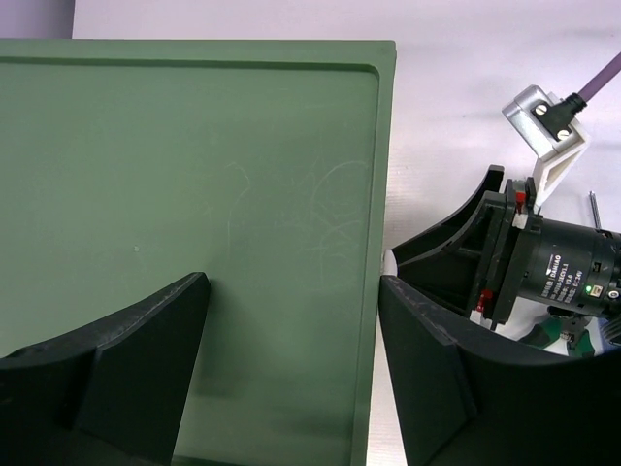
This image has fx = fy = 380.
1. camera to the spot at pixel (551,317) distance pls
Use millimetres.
326 mm
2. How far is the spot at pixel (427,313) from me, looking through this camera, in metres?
0.101 m
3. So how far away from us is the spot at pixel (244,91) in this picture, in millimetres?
160 mm
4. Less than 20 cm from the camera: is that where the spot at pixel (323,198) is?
Yes
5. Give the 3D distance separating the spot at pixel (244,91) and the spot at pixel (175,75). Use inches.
1.3 in
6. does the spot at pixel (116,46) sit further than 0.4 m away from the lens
No
